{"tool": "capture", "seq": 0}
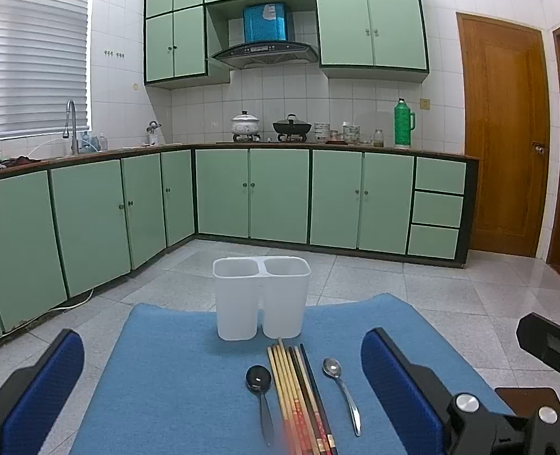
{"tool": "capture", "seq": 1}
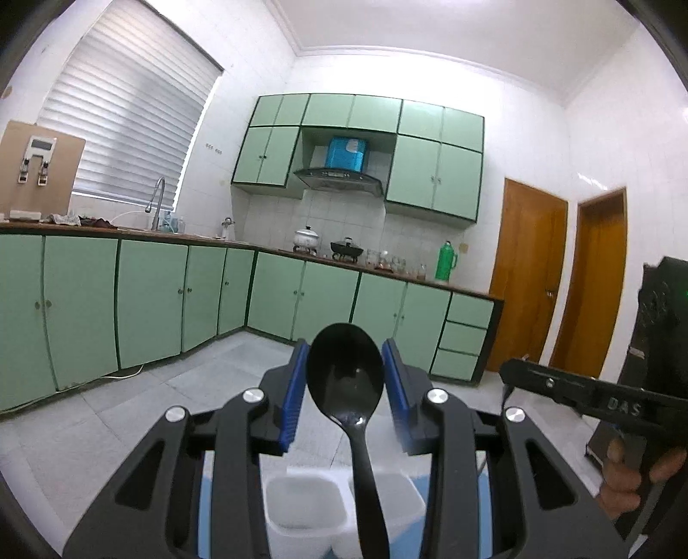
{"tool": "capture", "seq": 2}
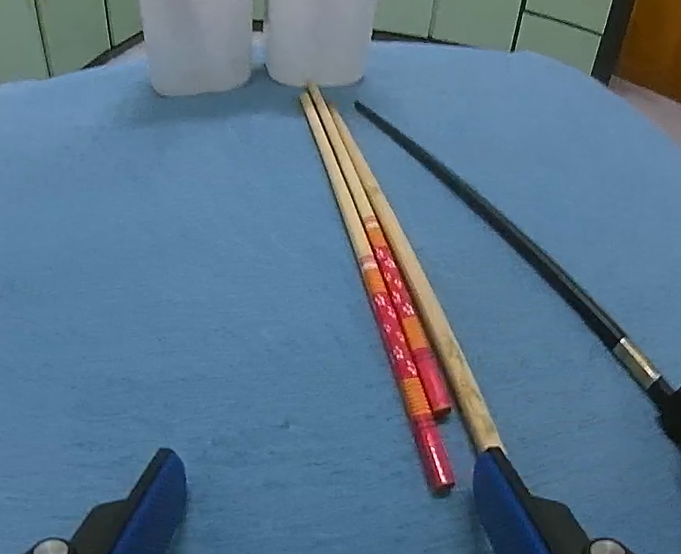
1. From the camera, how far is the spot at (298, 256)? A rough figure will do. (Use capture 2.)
0.2m.
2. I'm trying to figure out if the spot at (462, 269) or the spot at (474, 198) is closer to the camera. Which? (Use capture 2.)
The spot at (462, 269).
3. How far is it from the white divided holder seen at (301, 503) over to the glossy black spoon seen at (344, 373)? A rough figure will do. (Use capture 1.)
0.2m.
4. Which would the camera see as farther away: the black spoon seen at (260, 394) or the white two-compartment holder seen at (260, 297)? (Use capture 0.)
The white two-compartment holder.
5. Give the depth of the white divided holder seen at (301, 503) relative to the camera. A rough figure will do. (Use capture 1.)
0.2m.
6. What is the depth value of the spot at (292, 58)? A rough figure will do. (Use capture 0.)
2.5m.
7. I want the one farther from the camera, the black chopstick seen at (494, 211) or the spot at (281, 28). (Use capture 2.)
The spot at (281, 28).
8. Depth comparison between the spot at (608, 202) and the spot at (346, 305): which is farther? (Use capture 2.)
The spot at (608, 202).
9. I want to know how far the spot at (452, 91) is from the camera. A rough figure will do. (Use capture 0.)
2.4m.
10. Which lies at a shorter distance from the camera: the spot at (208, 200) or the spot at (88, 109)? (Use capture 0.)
The spot at (88, 109).
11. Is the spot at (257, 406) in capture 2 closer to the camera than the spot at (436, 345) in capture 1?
Yep.
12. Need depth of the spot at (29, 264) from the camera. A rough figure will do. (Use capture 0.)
1.2m.
